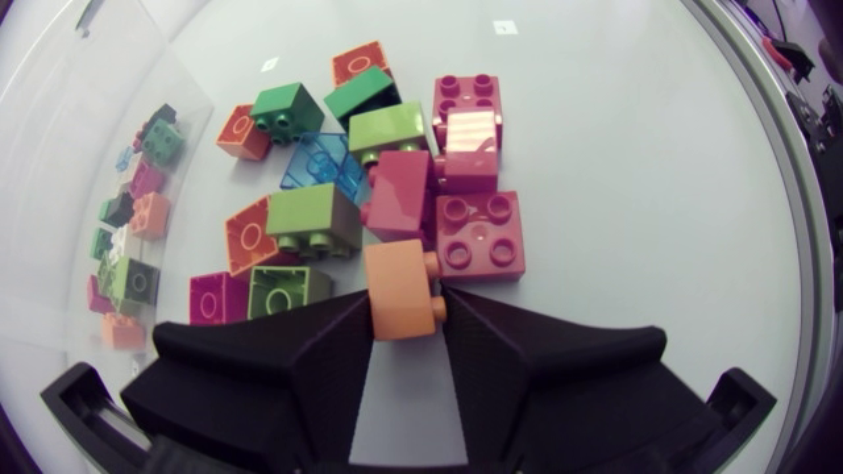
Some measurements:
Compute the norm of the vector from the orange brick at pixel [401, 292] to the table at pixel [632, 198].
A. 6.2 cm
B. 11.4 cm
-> B
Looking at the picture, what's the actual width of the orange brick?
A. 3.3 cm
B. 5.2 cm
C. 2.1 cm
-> C
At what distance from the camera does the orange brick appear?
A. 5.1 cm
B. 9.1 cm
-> B
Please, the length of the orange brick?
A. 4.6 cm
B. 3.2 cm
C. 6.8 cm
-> B
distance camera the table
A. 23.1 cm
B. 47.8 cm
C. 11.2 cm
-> C
